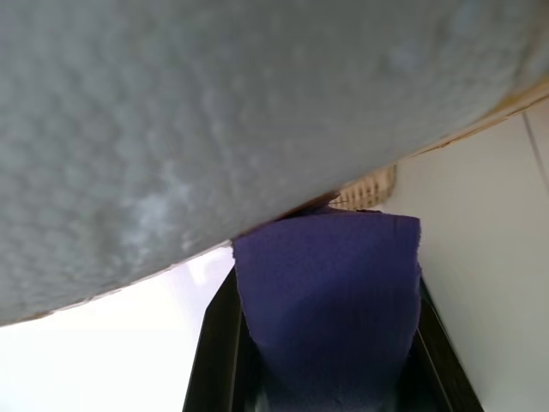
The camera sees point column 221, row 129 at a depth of two inches.
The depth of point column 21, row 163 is two inches.
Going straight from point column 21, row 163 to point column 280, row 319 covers two inches.
